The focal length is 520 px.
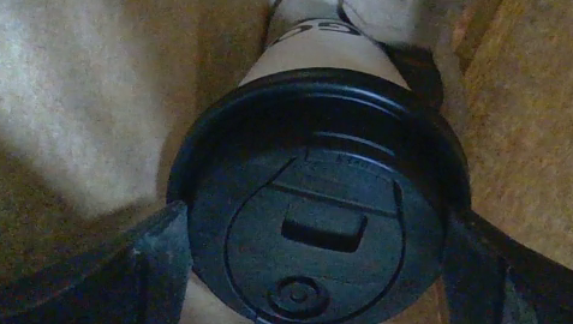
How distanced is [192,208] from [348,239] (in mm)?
41

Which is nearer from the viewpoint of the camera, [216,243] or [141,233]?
[141,233]

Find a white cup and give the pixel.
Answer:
(318, 51)

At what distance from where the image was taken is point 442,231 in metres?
0.131

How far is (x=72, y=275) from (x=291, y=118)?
0.058 m

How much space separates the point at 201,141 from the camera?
0.136 metres

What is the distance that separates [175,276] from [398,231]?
5.7cm

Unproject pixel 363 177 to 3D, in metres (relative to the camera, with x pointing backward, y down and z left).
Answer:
(-0.124, 0.004, -0.019)

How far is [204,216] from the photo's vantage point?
0.450ft

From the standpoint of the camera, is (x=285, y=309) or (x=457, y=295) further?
(x=285, y=309)

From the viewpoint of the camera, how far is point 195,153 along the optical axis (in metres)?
0.137

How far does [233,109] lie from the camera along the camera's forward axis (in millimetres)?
132

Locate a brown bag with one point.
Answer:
(15, 16)

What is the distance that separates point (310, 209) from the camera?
13.2 centimetres

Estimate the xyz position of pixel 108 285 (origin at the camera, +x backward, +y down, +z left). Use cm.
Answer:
(-9.7, 2.2, 3.1)

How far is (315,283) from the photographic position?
14.7cm

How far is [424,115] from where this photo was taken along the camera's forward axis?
0.128 metres

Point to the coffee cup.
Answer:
(318, 192)
